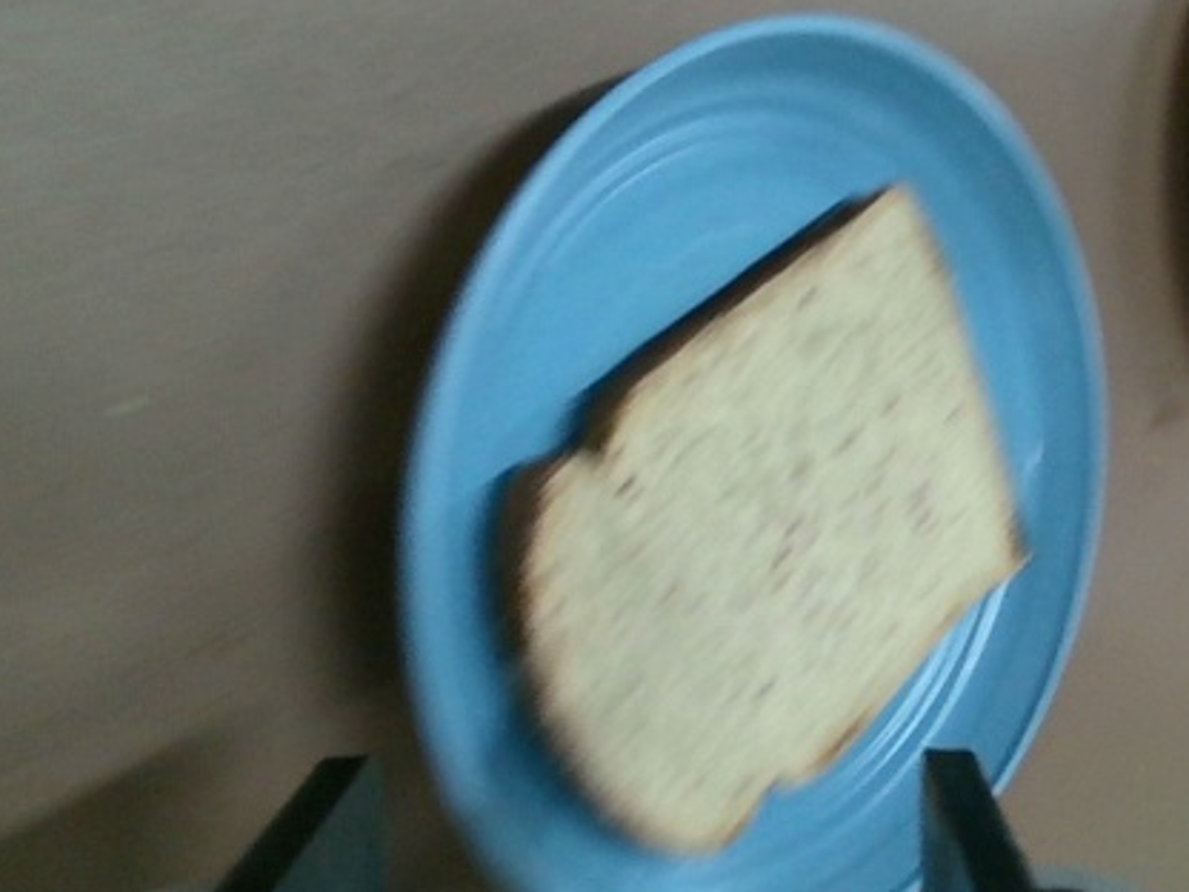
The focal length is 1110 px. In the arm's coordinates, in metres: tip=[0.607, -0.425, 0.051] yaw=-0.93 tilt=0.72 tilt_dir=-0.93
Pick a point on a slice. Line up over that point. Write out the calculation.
Slice: pixel (781, 513)
Where the gripper would land: (484, 700)
Error right in the image ≈ 0.065 m
Error up in the image ≈ 0.027 m
Image right, in the arm's axes = (cos(yaw), sin(yaw)) = (cos(-0.93), sin(-0.93)) = (0.598, -0.802)
Image up, in the arm's axes = (-sin(yaw), cos(yaw)) = (0.802, 0.598)
Move = error right × image right + error up × image up = 0.065 × (0.598, -0.802) + 0.027 × (0.802, 0.598) = (0.061, -0.036) m
New position = tip + move = (0.607, -0.425) + (0.061, -0.036) = (0.668, -0.461) m
Distance to move = √(0.061² + (-0.036)²) = 0.071 m
Already lined up (within 0.02 m)? 0.071 ≥ 0.02, so no
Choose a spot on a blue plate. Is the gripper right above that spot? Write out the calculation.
Blue plate: pixel (767, 121)
Where the gripper would land: (484, 700)
Error right in the image ≈ 0.075 m
Error up in the image ≈ 0.111 m
Image right, in the arm's axes = (cos(yaw), sin(yaw)) = (cos(-0.93), sin(-0.93)) = (0.598, -0.802)
Image up, in the arm's axes = (-sin(yaw), cos(yaw)) = (0.802, 0.598)
Move = error right × image right + error up × image up = 0.075 × (0.598, -0.802) + 0.111 × (0.802, 0.598) = (0.134, 0.006) m
New position = tip + move = (0.607, -0.425) + (0.134, 0.006) = (0.741, -0.419) m
Distance to move = √(0.134² + 0.006²) = 0.134 m
Lined up (within 0.02 m)? 0.134 ≥ 0.02, so no
